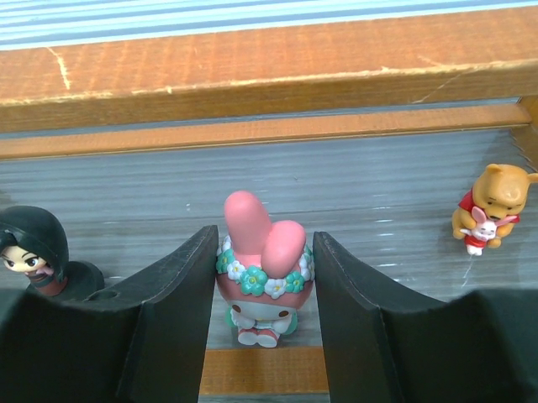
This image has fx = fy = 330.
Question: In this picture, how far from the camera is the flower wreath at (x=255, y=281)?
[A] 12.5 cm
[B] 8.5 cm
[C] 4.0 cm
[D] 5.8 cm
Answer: [A] 12.5 cm

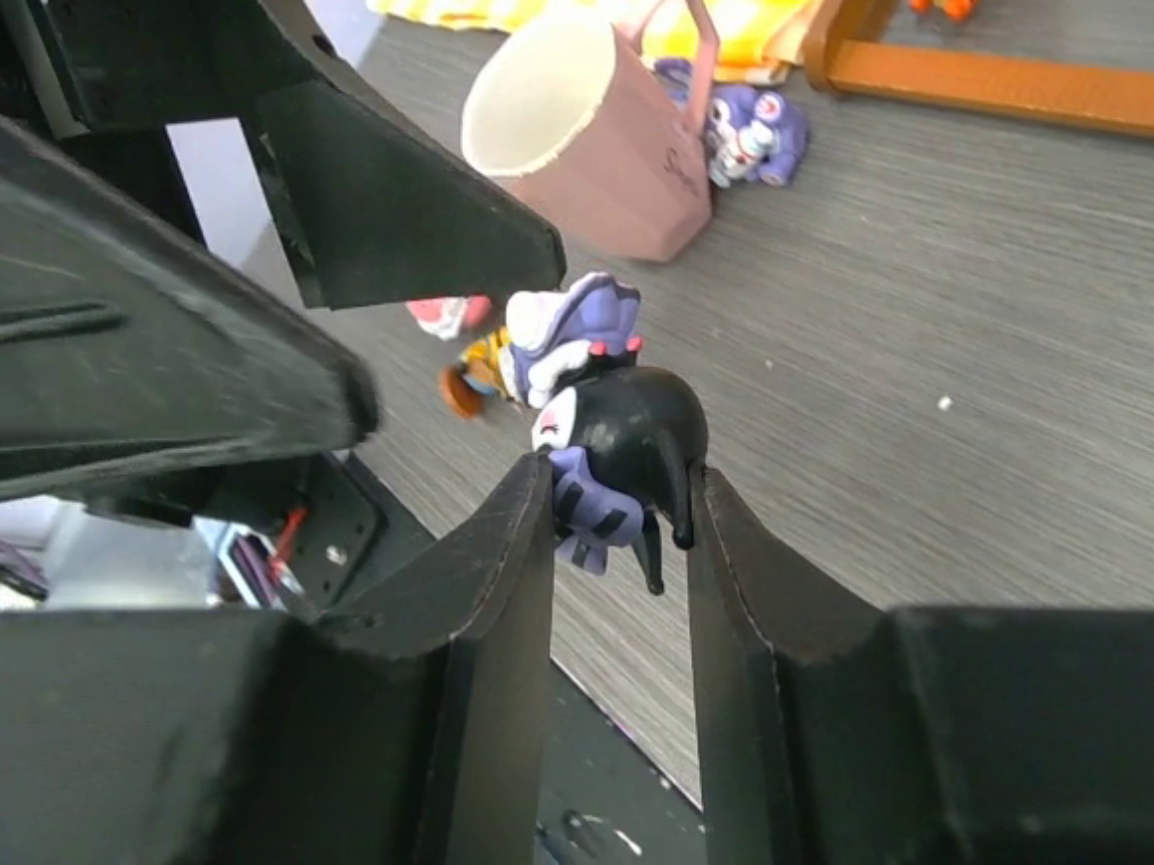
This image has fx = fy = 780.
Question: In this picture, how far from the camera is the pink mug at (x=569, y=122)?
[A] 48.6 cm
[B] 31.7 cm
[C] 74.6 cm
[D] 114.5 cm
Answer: [B] 31.7 cm

